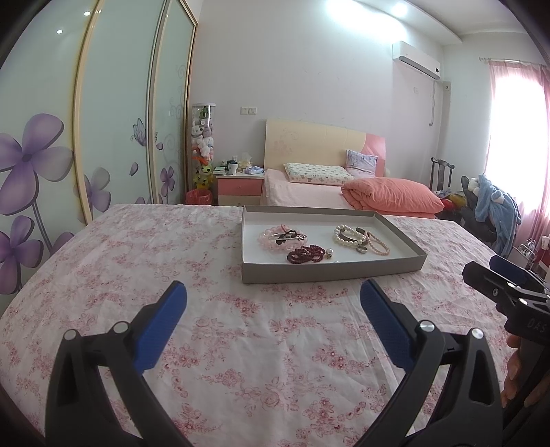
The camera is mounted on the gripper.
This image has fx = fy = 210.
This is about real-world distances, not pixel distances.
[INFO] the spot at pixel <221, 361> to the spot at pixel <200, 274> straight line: 14.2 cm
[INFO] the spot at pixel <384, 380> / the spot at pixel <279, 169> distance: 226.5 cm
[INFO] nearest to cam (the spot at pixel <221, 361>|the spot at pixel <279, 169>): the spot at pixel <221, 361>
